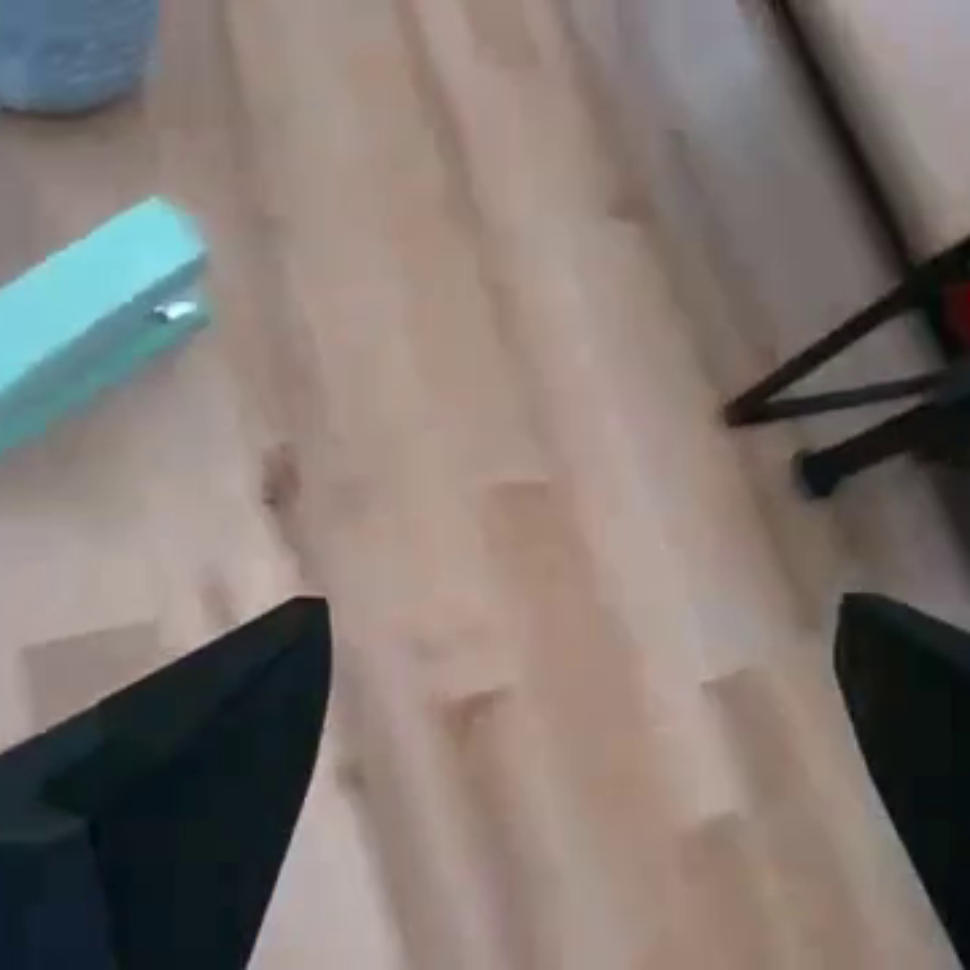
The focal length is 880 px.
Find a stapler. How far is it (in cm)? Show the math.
Location: (79, 321)
Edges: (5, 289), (80, 407)
Span in the image = sqrt((80 - 5)**2 + (407 - 289)**2) = 140 px
True span ~ 5.0 cm
Distance = focal length * true span / span in the image = 880 * 5.0 / 140 = 31.4 cm
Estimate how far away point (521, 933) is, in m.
0.322
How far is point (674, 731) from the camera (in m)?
0.383
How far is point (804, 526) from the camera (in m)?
0.464
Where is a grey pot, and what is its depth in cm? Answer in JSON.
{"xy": [49, 55], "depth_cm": 32.3}
